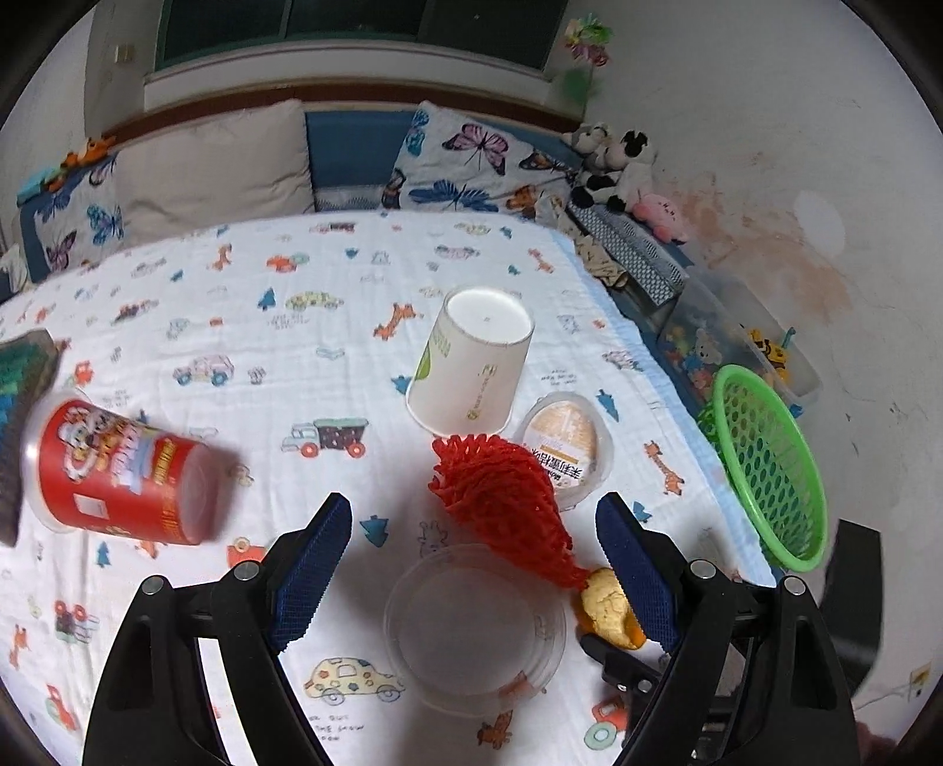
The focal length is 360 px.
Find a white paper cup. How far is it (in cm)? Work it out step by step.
Position in the image: (463, 386)
Opposite edges: (424, 350), (519, 376)
Apparent span = √((519 − 424)² + (376 − 350)²) = 98 px
Actual span ≈ 5.7 cm
Depth = focal length × actual span ÷ apparent span = 360 × 5.7 ÷ 98 = 20.9 cm
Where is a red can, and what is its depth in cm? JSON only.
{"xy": [162, 482], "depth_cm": 12.0}
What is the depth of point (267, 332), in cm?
25.9
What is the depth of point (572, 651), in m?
0.168
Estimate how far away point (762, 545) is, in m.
0.234
